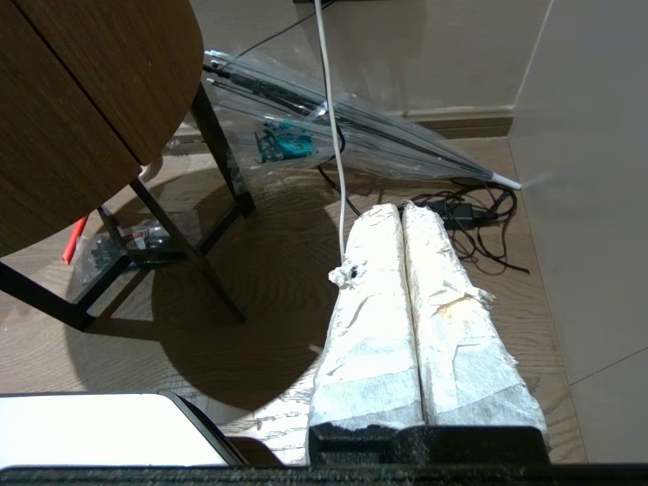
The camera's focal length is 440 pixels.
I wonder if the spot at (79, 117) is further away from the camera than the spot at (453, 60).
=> No.
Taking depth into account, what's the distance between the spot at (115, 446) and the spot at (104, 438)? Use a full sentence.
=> A string stretched from the spot at (115, 446) to the spot at (104, 438) would measure 0.6 in.
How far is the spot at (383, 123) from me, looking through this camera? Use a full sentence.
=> The spot at (383, 123) lies at roughly 29.7 in from the camera.
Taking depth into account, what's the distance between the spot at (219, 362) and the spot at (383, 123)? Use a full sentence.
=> In the real scene, the spot at (219, 362) and the spot at (383, 123) are separated by 19.8 in, point to point.
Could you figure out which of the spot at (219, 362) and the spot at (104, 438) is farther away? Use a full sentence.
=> Of the spot at (219, 362) and the spot at (104, 438), the more distant from the viewpoint is the spot at (219, 362).
